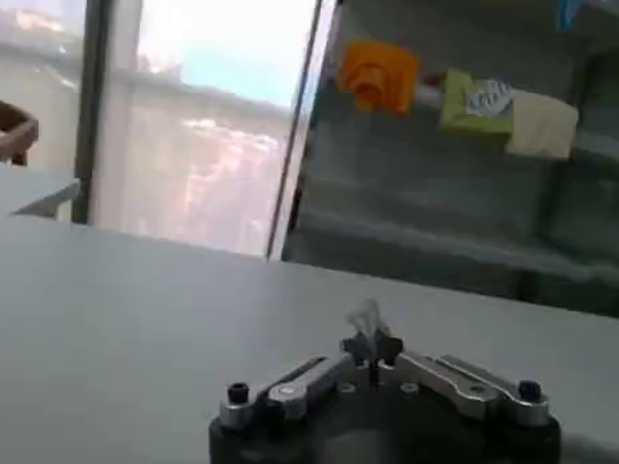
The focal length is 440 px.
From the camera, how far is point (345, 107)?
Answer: Approx. 1.40 m
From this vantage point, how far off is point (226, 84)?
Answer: Approx. 1.57 m
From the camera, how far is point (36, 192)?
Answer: Approx. 0.61 m
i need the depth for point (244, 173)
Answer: Approx. 1.65 m
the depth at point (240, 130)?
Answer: Approx. 1.61 m
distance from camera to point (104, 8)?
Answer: Approx. 1.50 m
